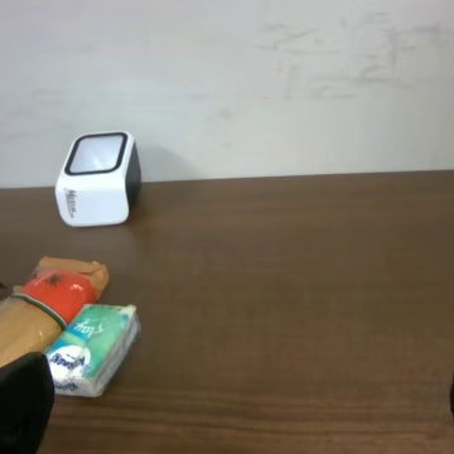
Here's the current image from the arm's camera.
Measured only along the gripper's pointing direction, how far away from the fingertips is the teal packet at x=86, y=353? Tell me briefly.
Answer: Estimated 16.1 centimeters.
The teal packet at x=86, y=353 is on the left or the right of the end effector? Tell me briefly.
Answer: Confirmed: left.
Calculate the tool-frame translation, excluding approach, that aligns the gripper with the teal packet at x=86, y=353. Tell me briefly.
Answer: Move 12.1 centimeters to the left and 13.9 centimeters down.
